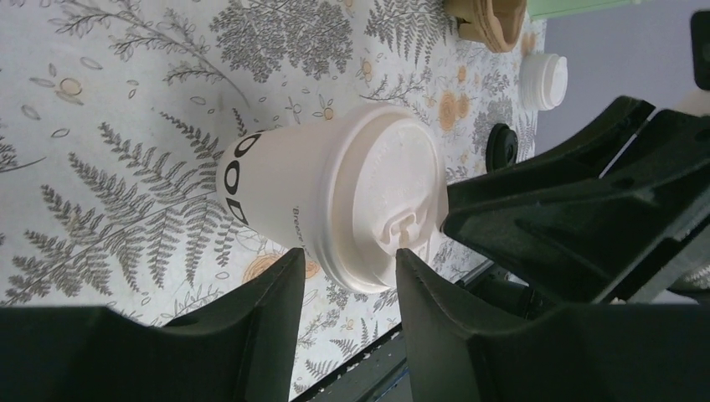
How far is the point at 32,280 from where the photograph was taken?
161mm

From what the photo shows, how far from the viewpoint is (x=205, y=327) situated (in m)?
0.063

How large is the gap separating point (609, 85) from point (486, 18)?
481 mm

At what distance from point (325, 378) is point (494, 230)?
232mm

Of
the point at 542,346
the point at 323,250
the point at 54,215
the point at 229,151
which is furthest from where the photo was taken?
the point at 229,151

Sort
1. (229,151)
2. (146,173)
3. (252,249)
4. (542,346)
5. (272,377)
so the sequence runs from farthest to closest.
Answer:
1. (252,249)
2. (229,151)
3. (146,173)
4. (272,377)
5. (542,346)

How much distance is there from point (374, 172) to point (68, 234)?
0.148 meters

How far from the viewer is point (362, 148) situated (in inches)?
5.52

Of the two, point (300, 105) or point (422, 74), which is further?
point (422, 74)

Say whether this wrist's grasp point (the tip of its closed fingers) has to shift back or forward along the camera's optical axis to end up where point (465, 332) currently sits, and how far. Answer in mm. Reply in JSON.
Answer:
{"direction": "back", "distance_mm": 91}

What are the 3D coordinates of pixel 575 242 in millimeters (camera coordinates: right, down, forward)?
(105, 18, 171)

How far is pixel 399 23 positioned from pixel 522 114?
38.5 cm

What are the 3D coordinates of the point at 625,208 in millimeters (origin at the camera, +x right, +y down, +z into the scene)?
(123, 2, 163)

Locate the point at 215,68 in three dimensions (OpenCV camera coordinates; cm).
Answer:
(-8.3, -8.0, 21.0)

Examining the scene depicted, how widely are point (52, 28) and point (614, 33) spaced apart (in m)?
0.821

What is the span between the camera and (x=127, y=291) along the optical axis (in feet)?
0.628

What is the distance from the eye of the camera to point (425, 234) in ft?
0.582

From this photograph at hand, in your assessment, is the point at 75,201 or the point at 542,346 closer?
the point at 542,346

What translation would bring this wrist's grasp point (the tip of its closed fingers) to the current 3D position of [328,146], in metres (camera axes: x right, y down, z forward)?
(-0.009, -0.041, -0.009)

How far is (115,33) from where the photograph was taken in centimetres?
17.1

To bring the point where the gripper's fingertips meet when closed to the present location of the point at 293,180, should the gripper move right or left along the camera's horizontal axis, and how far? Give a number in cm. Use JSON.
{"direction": "left", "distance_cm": 2.5}

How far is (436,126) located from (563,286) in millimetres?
270

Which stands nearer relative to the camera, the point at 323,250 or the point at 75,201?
the point at 323,250

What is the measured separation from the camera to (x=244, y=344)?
0.063m

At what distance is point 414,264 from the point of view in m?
0.119

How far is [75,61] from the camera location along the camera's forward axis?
0.161 m

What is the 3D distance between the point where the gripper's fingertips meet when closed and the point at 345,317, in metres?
0.207
